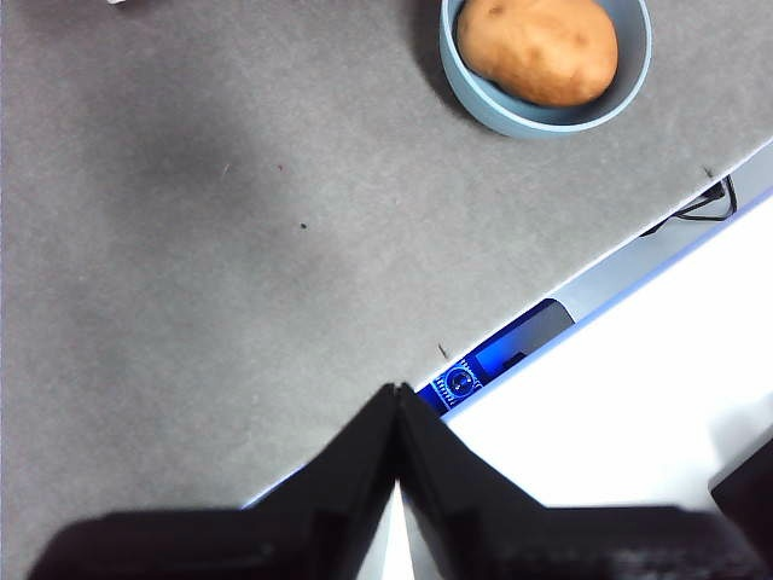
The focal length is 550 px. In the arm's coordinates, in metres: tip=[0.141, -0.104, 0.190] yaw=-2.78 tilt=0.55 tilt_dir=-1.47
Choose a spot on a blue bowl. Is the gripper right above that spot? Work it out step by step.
Blue bowl: at (513, 117)
Spot straight below the gripper: (345, 400)
Gap right in the image ≈ 0.083 m
Gap up in the image ≈ 0.146 m
Image right, in the arm's axes = (cos(yaw), sin(yaw)) = (cos(-2.78), sin(-2.78)) = (-0.935, -0.354)
Image up, in the arm's axes = (-sin(yaw), cos(yaw)) = (0.354, -0.935)
Move = gap right * image right + gap up * image up = 0.083 * (-0.935, -0.354) + 0.146 * (0.354, -0.935) = (-0.026, -0.166) m
Target = tip + move = (0.141, -0.104) + (-0.026, -0.166) = (0.115, -0.270) m
Length of the move = sqrt((-0.026)^2 + (-0.166)^2) = 0.168 m
Lined up (within 0.02 m)? 0.168 >= 0.02, so no
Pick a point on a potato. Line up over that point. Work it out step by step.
Potato: at (548, 51)
Spot straight below the gripper: (345, 400)
Gap right in the image ≈ 0.104 m
Gap up in the image ≈ 0.185 m
Image right, in the arm's axes = (cos(yaw), sin(yaw)) = (cos(-2.78), sin(-2.78)) = (-0.935, -0.354)
Image up, in the arm's axes = (-sin(yaw), cos(yaw)) = (0.354, -0.935)
Move = gap right * image right + gap up * image up = 0.104 * (-0.935, -0.354) + 0.185 * (0.354, -0.935) = (-0.032, -0.210) m
Target = tip + move = (0.141, -0.104) + (-0.032, -0.210) = (0.109, -0.314) m
Length of the move = sqrt((-0.032)^2 + (-0.210)^2) = 0.212 m
Lined up before moving (within 0.02 m)? 0.212 >= 0.02, so no
